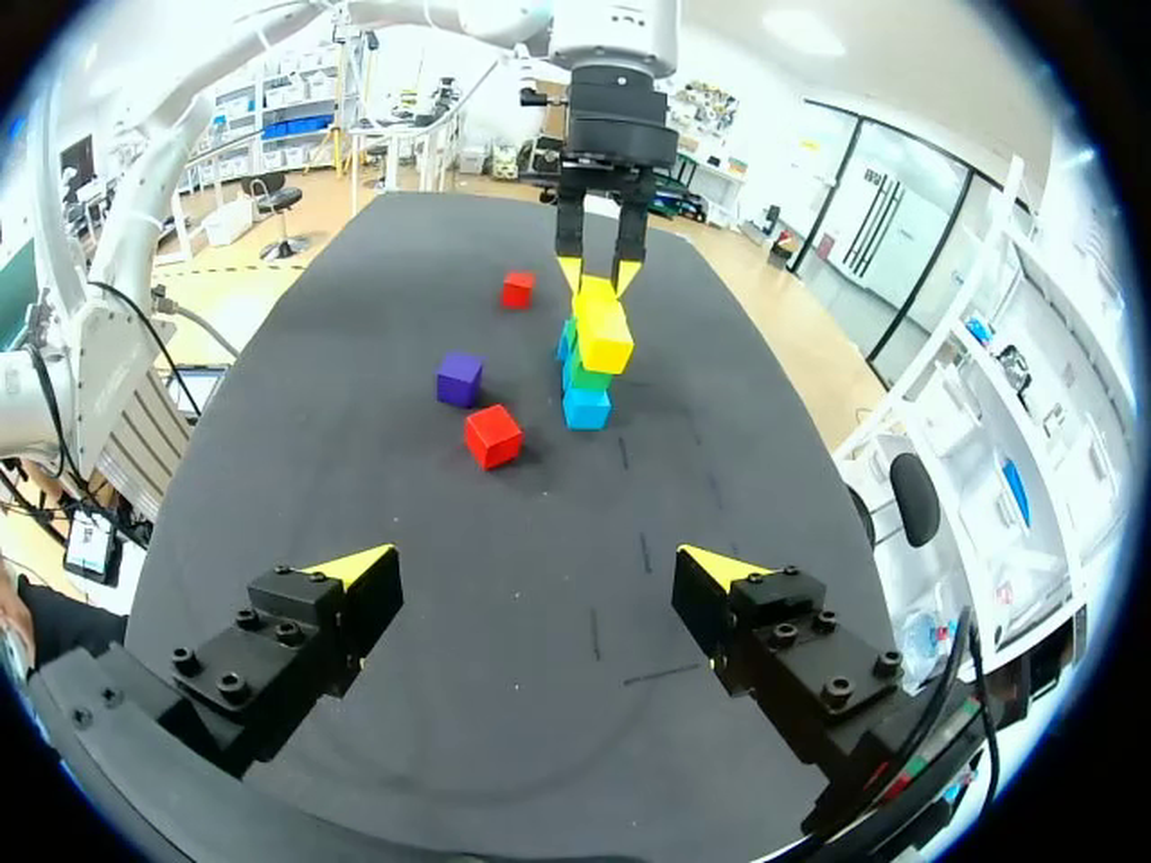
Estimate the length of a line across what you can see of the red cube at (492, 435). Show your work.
Physical size ≈ 4.2 cm
Opposite edges: (478, 412), (508, 461)
Size in pixels = √((508 − 478)² + (461 − 412)²) = 57 px
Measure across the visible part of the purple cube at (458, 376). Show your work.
Physical size ≈ 4.3 cm
Opposite edges: (455, 404), (462, 352)
Size in pixels = √((462 − 455)² + (404 − 352)²) = 52 px
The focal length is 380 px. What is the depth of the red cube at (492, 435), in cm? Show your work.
Distance = focal length × physical size ÷ size in pixels = 380 × 4.2 ÷ 57 = 28.0 cm
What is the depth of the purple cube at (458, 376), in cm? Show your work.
Distance = focal length × physical size ÷ size in pixels = 380 × 4.3 ÷ 52 = 31.4 cm
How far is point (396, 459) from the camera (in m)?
0.26
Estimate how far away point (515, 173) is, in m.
3.45
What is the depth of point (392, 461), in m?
0.26
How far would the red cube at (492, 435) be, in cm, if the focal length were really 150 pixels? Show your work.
Distance = focal length × physical size ÷ size in pixels = 150 × 4.2 ÷ 57 = 11.1 cm
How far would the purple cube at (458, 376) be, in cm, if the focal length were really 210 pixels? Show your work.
Distance = focal length × physical size ÷ size in pixels = 210 × 4.3 ÷ 52 = 17.4 cm
